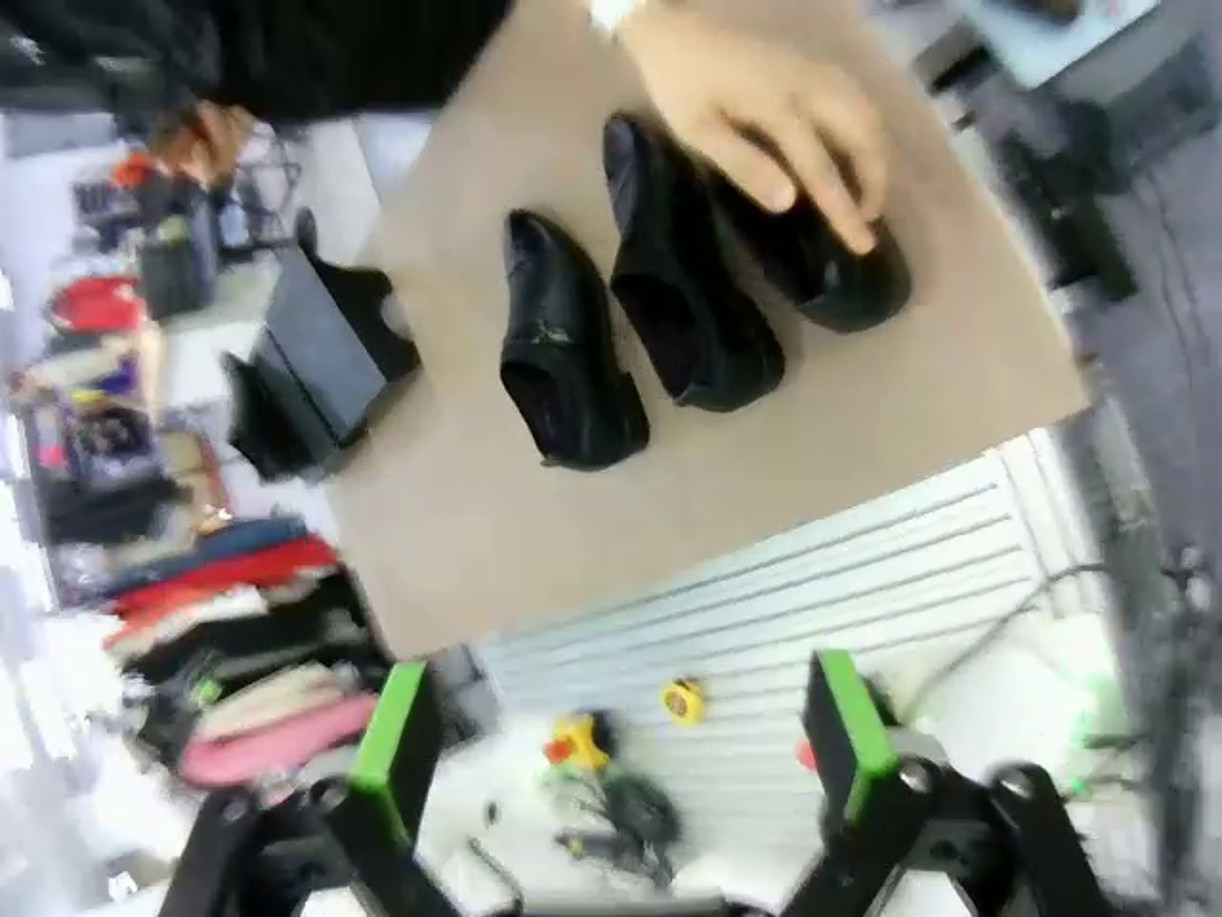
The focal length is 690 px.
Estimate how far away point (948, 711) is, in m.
0.58
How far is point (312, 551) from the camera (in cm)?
200.5
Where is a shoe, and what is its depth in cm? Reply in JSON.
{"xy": [715, 352], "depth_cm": 46.9}
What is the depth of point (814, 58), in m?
0.43
